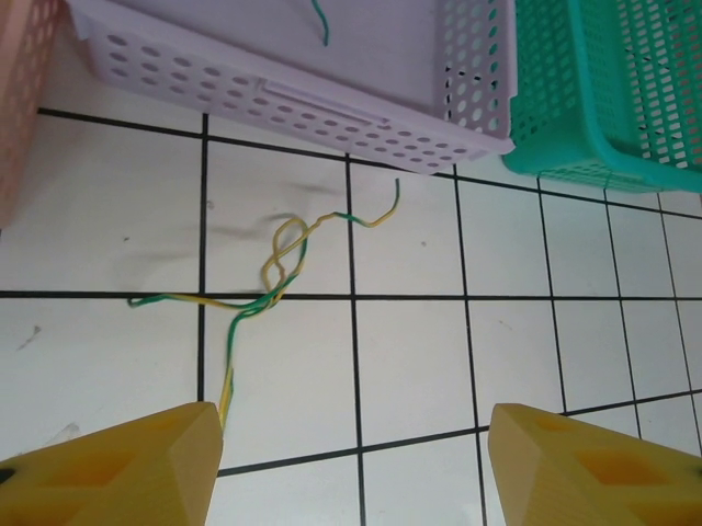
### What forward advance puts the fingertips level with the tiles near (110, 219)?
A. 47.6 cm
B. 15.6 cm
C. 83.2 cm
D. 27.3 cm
B

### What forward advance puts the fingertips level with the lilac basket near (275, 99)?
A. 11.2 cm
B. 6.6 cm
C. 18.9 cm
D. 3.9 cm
C

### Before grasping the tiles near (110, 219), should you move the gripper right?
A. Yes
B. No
B

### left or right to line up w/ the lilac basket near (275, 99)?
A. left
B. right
A

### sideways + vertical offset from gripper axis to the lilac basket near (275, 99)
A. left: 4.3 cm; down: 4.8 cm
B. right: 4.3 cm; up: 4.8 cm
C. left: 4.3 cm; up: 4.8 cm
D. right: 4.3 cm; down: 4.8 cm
C

